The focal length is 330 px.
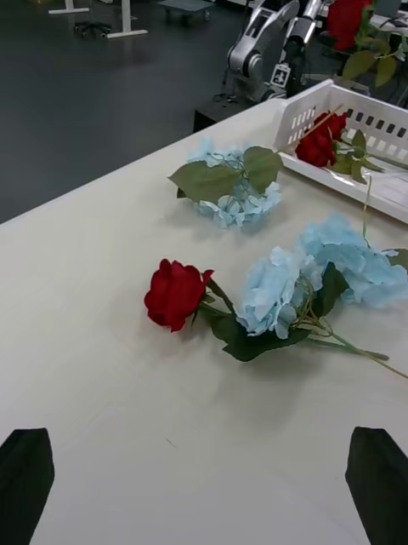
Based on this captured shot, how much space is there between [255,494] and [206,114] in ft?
7.628

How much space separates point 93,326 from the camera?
1.332 feet

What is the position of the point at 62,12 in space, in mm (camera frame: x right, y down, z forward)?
(-1769, -3297, 4176)

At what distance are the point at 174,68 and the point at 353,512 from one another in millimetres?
3926

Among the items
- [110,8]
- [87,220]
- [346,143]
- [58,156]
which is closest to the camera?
[87,220]

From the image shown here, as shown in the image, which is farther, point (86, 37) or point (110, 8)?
point (110, 8)

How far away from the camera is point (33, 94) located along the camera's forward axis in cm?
270.2

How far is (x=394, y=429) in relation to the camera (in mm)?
361

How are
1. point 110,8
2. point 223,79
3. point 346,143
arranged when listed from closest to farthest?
point 346,143, point 223,79, point 110,8

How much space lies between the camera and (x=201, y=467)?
0.316m

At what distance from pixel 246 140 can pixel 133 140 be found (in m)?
1.812

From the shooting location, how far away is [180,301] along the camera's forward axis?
0.382 metres

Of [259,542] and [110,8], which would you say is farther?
[110,8]

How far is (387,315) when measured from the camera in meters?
0.469

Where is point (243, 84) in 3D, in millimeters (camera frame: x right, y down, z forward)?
(258, -1171, 2065)

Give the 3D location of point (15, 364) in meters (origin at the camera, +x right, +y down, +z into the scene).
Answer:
(-0.205, 0.101, 0.364)

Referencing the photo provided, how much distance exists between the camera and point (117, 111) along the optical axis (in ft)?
8.662

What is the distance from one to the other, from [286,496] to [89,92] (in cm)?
323.9

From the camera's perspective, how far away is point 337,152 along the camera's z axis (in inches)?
26.96

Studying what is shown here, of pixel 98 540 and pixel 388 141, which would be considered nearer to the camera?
pixel 98 540

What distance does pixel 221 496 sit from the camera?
30.2 cm

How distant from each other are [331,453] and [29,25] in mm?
5181

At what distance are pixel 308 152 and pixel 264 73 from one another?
1.651 meters
